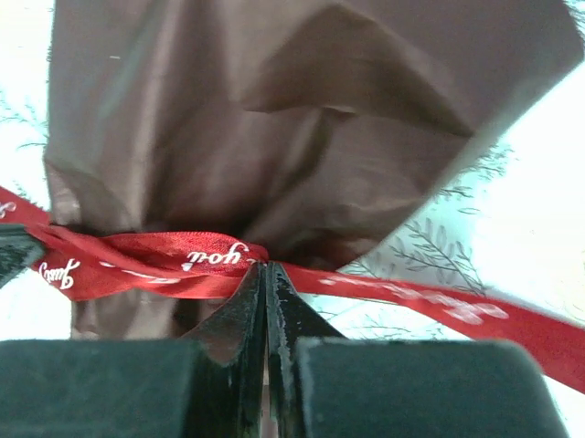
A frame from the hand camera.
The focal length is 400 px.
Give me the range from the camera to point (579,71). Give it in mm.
About 156 mm.
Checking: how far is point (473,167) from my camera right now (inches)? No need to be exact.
Somewhere near 7 in.
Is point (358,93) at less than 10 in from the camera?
Yes
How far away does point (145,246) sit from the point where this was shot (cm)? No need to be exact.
About 16 cm from the camera.
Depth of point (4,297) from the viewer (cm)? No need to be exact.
25 cm or so.
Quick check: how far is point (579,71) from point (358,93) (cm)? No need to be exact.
Somewhere around 8 cm.
